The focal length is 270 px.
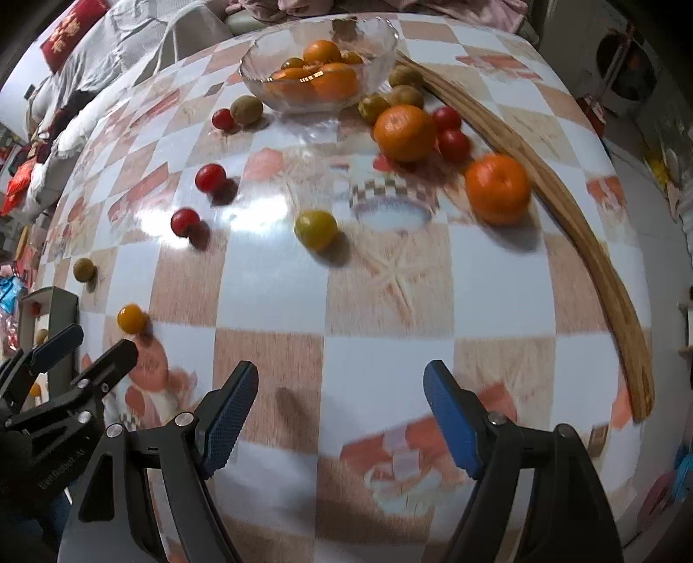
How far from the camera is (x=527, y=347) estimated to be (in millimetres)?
116

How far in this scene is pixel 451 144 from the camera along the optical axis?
133 millimetres

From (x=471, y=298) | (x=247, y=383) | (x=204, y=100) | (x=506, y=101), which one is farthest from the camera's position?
(x=204, y=100)

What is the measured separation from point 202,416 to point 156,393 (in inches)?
4.37

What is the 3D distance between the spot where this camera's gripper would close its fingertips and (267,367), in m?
0.04

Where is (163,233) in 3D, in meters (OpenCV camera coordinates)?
(-0.136, -0.048, 0.169)

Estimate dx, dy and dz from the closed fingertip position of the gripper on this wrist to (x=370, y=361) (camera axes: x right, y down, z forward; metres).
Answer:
(0.014, -0.004, -0.001)

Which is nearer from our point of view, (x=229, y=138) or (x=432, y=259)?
(x=432, y=259)

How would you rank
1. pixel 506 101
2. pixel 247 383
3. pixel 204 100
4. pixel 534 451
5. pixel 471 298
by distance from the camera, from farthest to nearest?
pixel 204 100, pixel 506 101, pixel 471 298, pixel 247 383, pixel 534 451

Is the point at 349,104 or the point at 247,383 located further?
the point at 349,104

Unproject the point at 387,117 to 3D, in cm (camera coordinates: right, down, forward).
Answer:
(2.8, -10.4, 12.8)

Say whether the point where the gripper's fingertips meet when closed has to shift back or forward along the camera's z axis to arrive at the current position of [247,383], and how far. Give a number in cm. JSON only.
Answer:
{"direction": "back", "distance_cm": 2.6}

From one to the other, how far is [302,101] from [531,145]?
0.17m

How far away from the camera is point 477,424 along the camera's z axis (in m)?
0.07

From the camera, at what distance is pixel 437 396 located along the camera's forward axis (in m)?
0.10

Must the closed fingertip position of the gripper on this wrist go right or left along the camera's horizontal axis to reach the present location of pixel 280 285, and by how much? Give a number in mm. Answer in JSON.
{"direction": "left", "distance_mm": 34}

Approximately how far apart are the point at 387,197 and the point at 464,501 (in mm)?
182

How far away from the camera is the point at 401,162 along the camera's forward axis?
15.1 centimetres

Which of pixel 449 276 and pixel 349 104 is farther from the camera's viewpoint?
pixel 349 104

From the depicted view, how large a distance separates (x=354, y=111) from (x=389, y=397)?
0.19 metres

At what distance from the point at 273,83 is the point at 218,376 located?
0.18m

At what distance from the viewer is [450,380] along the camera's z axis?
0.308 ft

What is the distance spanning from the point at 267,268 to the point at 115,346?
105mm

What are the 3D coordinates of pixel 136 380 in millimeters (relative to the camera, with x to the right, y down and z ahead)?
(-151, 62, 147)

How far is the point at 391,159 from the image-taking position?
152mm

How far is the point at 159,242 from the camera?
168mm

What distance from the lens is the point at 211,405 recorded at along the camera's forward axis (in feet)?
0.26
